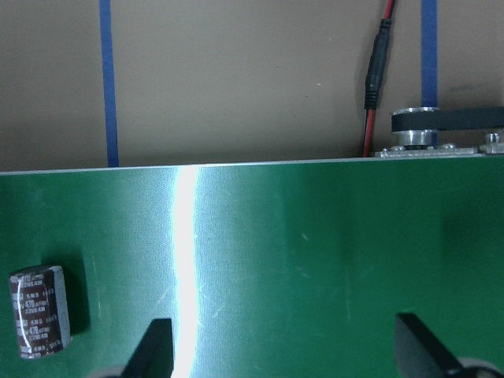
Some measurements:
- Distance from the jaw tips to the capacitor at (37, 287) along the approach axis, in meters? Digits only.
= 0.062
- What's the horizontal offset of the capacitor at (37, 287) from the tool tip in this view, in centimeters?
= 14.4 left
